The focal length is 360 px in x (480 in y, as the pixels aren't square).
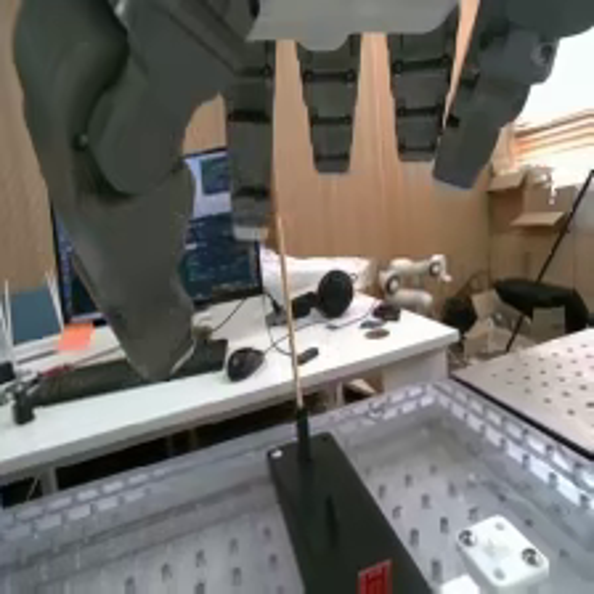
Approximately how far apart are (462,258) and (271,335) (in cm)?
259.8

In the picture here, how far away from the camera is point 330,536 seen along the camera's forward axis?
0.838ft

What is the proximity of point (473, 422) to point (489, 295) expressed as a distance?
2.41 meters

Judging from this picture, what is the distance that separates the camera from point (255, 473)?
34.8cm

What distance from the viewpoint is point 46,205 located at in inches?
94.93

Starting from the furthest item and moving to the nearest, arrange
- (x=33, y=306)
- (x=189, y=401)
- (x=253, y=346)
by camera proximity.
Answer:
1. (x=33, y=306)
2. (x=253, y=346)
3. (x=189, y=401)

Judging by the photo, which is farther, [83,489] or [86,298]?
[86,298]

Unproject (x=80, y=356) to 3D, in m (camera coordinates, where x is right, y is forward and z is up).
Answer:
(-0.653, 1.070, -0.136)

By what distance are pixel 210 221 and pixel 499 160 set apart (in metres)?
2.97

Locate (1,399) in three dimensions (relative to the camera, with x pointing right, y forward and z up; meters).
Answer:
(-0.692, 0.832, -0.180)

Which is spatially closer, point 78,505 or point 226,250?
point 78,505

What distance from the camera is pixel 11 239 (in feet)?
7.79

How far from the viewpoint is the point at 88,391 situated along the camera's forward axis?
792 millimetres

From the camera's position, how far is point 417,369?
2.653 ft

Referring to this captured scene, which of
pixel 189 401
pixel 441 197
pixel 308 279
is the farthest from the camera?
pixel 441 197

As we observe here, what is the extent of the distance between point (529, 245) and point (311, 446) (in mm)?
3084

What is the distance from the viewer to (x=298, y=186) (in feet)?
8.72

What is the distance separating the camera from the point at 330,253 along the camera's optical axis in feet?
9.06

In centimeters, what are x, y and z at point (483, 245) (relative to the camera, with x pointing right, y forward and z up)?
(159.8, 315.8, 33.3)

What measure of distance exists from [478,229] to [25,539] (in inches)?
133.10

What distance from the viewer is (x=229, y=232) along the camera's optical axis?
1016 mm

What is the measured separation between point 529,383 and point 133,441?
0.63m

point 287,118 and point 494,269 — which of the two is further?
point 494,269
